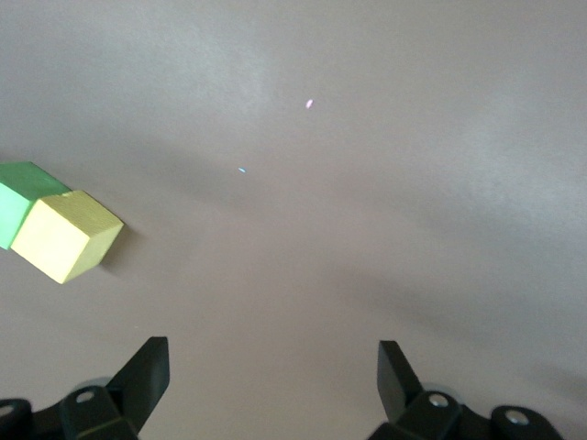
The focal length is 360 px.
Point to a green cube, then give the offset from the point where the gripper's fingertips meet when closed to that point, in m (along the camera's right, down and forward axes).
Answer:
[20,194], offset (-0.247, -0.089, 0.164)

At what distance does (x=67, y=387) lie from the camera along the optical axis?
451 mm

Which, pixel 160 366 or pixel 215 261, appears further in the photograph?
pixel 215 261

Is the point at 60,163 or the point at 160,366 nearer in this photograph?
the point at 160,366

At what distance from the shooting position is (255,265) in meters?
0.380

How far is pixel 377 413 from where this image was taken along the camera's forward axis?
16.09 inches

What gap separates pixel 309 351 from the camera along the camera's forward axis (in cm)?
39.9

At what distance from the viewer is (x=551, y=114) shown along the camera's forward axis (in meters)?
0.313

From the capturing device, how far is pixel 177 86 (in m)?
0.344

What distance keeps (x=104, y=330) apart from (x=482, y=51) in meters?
0.496

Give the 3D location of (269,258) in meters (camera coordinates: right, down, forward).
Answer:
(-0.029, 0.037, 0.377)

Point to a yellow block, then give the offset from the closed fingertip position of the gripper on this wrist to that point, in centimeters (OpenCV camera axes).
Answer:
(67, 235), offset (-20.5, -5.2, 16.8)

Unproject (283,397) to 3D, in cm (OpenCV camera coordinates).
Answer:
(-1.5, 20.5, 41.7)

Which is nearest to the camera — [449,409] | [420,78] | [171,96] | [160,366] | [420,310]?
[449,409]

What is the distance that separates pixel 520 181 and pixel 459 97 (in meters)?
0.098

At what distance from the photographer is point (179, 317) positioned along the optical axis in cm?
40.7

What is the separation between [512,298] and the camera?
14.08 inches

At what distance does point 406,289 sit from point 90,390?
1.038 feet

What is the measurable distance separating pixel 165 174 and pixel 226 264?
11.3 centimetres
